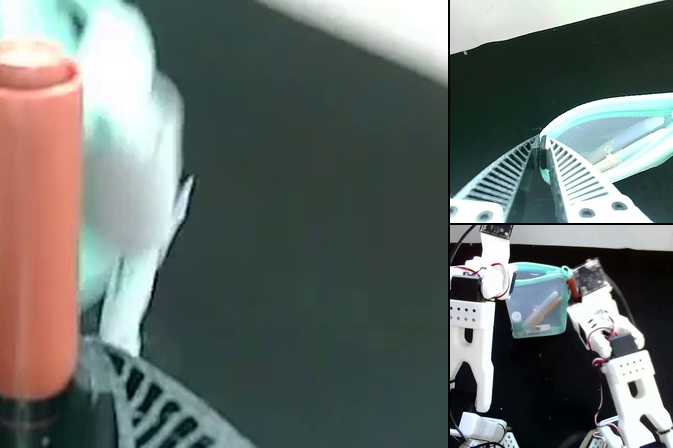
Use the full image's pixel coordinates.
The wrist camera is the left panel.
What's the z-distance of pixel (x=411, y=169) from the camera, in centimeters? approx. 41.6 centimeters
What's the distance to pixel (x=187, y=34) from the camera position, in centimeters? approx. 42.0 centimeters
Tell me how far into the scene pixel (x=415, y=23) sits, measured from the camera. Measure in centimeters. approx. 43.7 centimeters
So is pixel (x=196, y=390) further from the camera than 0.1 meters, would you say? yes
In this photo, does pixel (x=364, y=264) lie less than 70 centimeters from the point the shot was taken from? yes
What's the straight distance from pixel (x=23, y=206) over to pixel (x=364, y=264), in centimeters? approx. 28.8 centimeters
